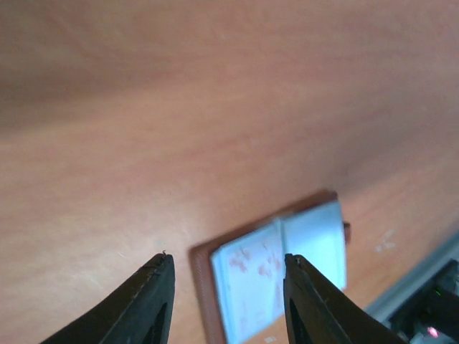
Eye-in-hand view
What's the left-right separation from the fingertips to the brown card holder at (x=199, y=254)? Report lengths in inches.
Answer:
left: 0.9
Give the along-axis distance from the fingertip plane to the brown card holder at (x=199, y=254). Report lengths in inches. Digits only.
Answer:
3.5
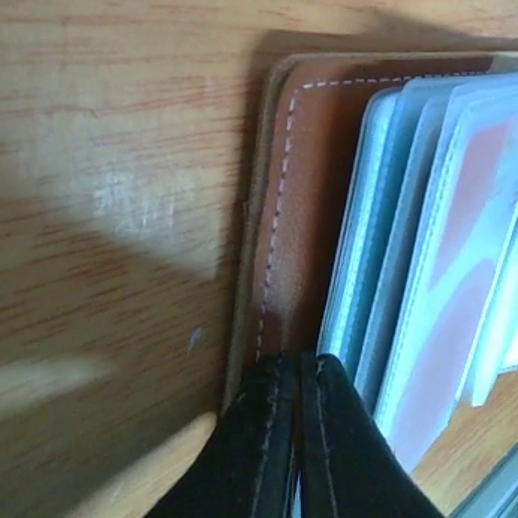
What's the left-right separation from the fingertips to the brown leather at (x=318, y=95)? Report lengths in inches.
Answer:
right: 0.1
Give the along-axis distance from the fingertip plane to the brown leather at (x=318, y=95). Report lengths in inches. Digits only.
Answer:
0.3
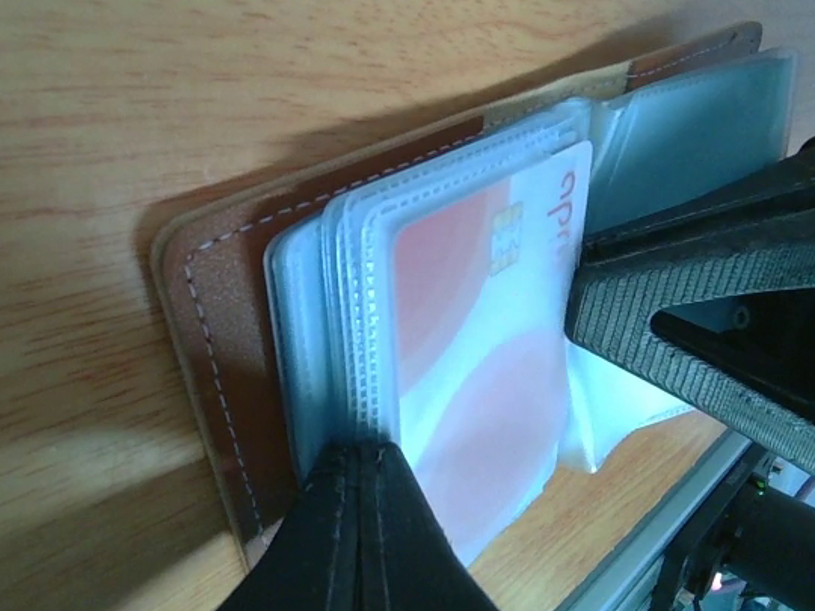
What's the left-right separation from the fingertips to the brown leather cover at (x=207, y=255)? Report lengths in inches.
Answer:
left: 0.7
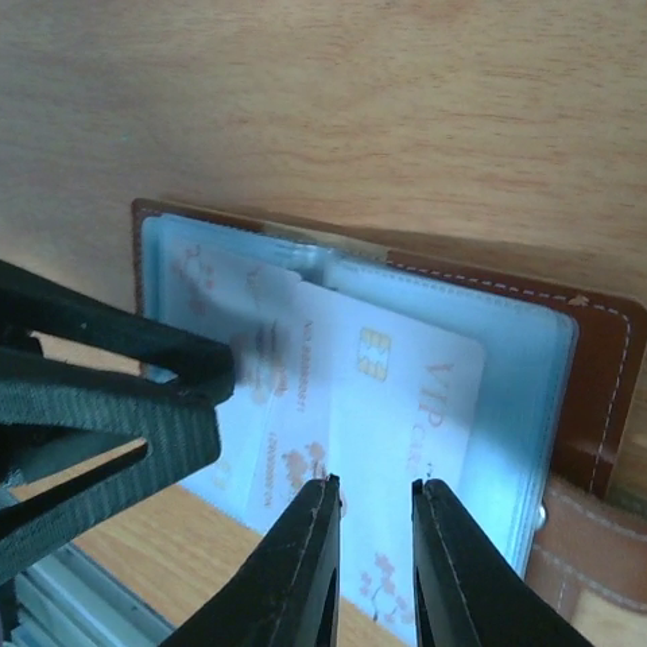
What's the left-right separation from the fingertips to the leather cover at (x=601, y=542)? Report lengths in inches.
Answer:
right: 1.7
